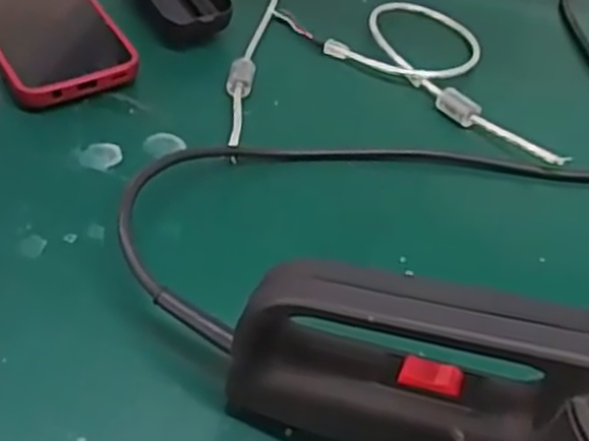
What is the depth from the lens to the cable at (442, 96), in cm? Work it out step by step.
Edge pixels: (275, 10), (566, 163)
True size parallel to the image plane ~ 22.9 cm
Size in the image = sqrt((566 - 275)**2 + (163 - 10)**2) = 329 px
Focal length ~ 760 px
Distance from the camera = focal length * true size / size in the image = 760 * 22.9 / 329 = 52.9 cm
